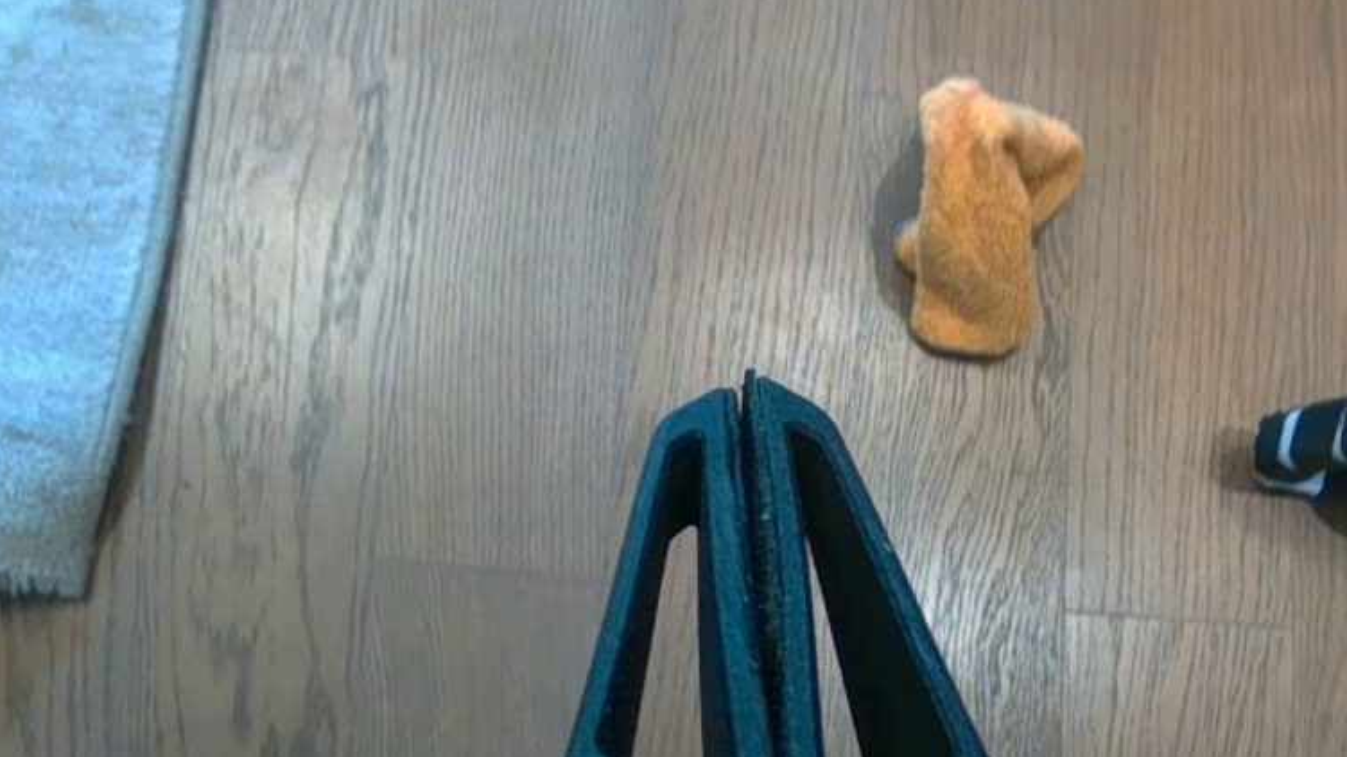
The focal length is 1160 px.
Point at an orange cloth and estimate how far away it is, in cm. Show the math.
Location: (998, 147)
Endpoints: (964, 354), (1007, 103)
Span in the image = sqrt((1007 - 964)^2 + (354 - 103)^2) = 255 px
Physical span ≈ 13.2 cm
Depth = focal length * physical span / span in the image = 1160 * 13.2 / 255 = 60.0 cm
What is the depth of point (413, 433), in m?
0.638
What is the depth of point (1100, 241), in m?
0.665
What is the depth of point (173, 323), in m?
0.649
